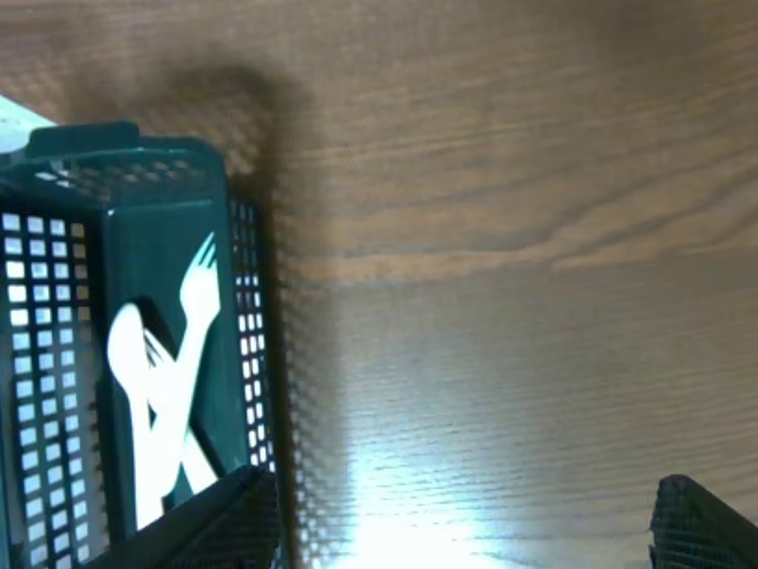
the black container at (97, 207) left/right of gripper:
left
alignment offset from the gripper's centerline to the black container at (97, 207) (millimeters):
left: 218 / down: 28
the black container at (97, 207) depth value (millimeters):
357
